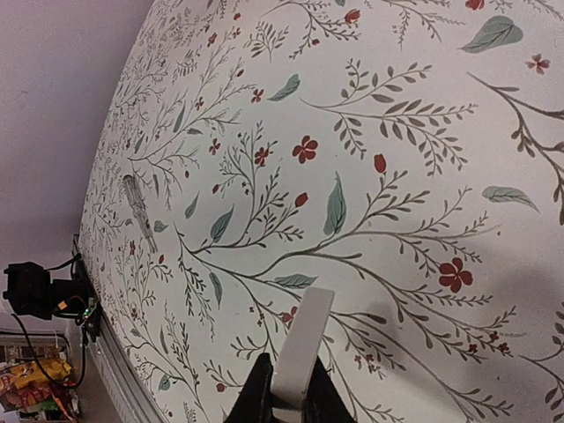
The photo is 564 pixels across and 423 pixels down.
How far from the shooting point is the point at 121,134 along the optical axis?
0.427 meters

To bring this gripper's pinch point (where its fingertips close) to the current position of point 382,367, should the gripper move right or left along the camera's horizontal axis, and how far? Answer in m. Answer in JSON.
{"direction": "right", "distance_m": 0.044}

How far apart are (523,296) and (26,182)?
0.755m

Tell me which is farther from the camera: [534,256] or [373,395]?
[373,395]

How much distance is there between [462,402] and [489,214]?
0.080m

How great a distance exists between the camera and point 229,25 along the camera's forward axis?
256 millimetres

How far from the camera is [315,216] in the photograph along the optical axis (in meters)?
0.159

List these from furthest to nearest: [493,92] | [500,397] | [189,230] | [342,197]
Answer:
1. [189,230]
2. [342,197]
3. [493,92]
4. [500,397]

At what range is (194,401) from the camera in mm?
209

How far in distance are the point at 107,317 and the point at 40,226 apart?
0.350m

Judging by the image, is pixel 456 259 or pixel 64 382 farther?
pixel 64 382

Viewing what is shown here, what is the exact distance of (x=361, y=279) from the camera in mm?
136

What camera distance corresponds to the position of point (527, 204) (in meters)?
0.091

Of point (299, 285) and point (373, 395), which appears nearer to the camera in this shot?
point (373, 395)

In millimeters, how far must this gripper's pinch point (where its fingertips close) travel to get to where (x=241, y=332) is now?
98

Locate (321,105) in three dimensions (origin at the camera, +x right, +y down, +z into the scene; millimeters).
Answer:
(22, -61, 167)

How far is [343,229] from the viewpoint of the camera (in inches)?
5.77

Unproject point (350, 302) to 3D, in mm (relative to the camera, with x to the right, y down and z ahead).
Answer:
(32, 44, 137)

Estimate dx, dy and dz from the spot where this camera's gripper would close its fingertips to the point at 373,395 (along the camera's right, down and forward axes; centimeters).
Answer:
(4.1, 3.6, 2.6)

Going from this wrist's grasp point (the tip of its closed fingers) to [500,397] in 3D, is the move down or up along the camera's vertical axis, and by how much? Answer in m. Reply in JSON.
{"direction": "down", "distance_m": 0.024}

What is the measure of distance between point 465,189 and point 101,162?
0.573 m

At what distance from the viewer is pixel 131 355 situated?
300mm

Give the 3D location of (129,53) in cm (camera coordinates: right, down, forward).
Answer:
(-35.9, -36.4, 57.2)

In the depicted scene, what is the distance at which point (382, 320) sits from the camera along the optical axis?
0.411ft

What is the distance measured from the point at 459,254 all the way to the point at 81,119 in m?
0.706

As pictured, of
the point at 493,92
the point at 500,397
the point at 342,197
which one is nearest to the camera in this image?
the point at 500,397

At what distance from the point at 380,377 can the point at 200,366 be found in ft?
0.484
